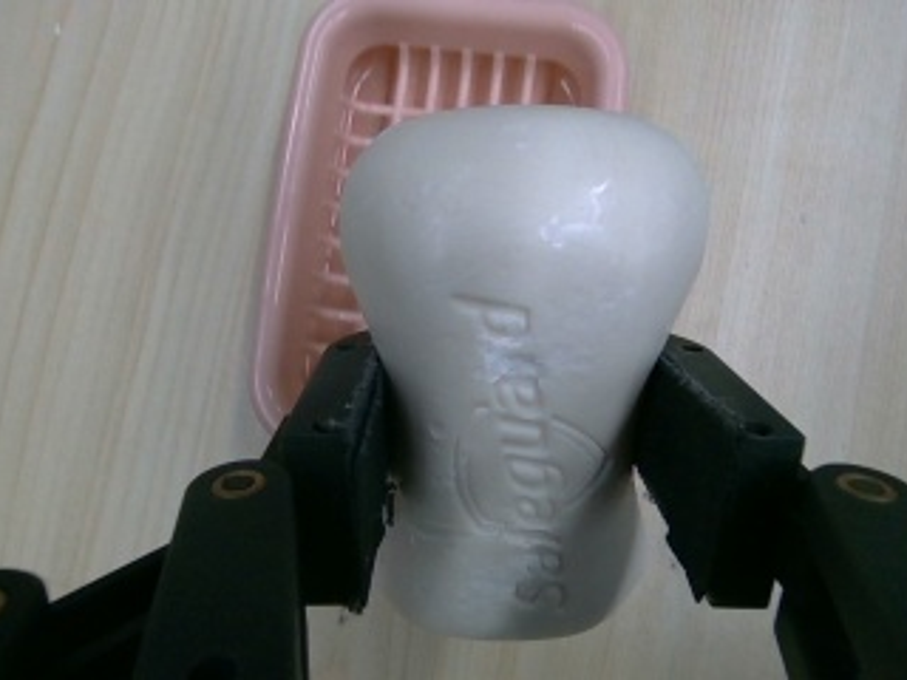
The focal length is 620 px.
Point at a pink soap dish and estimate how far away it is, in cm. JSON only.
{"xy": [403, 58], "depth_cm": 16.7}
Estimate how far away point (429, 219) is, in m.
0.07
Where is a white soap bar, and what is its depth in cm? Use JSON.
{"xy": [522, 208], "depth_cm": 7.3}
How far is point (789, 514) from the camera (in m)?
0.07
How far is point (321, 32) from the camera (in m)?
0.16
